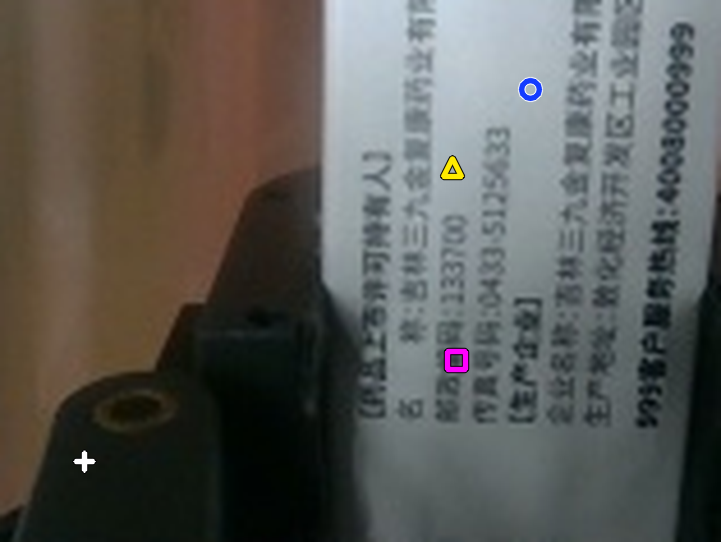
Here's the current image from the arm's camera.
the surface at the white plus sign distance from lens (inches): 2.7
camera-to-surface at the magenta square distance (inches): 3.2
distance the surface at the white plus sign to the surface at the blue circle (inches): 1.6
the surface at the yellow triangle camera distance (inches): 3.0
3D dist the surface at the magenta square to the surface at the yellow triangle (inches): 0.6
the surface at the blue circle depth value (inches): 2.9
